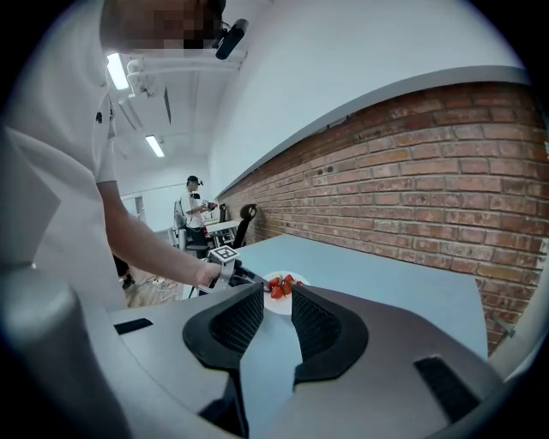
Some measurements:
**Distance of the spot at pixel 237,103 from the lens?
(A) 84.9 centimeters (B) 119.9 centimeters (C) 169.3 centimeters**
B

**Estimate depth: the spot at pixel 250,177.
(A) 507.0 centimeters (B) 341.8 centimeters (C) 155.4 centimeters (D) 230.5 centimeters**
C

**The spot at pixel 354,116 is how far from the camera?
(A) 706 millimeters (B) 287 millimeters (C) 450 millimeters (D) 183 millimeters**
C

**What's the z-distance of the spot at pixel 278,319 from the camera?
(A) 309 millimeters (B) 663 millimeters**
A

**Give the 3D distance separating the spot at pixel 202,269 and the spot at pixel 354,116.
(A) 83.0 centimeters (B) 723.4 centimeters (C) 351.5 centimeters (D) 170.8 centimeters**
A

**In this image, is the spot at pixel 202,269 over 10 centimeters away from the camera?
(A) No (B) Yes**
B

